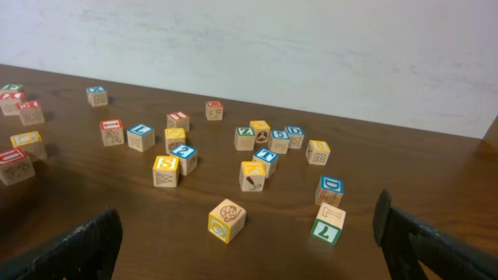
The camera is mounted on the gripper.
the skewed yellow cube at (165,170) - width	3 cm
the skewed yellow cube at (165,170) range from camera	32 cm
